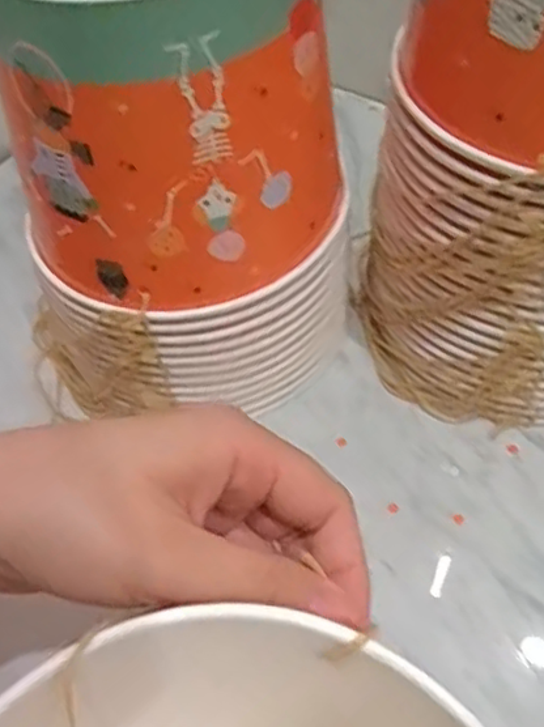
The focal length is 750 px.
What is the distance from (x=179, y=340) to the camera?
343 millimetres

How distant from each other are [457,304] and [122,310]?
14.9cm

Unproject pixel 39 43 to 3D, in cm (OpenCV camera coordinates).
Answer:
(-8.0, -11.1, 25.0)

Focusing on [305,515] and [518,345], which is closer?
[305,515]

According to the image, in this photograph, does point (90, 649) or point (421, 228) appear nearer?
point (90, 649)

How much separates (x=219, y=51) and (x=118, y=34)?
3.5cm

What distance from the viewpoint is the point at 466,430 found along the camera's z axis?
39.1 centimetres

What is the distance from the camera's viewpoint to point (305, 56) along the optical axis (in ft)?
0.928

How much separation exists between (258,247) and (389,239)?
8.1cm

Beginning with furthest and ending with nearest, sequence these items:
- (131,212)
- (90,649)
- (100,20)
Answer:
(131,212) → (100,20) → (90,649)

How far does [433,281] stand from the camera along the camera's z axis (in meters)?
0.342

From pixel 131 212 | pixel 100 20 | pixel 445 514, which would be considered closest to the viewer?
pixel 100 20

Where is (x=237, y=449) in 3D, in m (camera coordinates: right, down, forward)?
(-0.011, 0.026, 0.233)

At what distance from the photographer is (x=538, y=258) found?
299 mm

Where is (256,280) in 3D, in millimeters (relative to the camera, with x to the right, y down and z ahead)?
(-7, -37, 331)

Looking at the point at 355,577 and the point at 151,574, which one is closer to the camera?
the point at 151,574

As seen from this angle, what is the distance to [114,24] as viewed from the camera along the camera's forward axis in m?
0.236

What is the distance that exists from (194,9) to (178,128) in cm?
4.2

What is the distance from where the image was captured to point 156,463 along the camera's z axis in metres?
0.221

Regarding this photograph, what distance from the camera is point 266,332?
355 mm

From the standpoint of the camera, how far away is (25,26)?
25.0 centimetres

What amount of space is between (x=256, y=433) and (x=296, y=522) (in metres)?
0.034

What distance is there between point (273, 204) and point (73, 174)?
3.19 inches
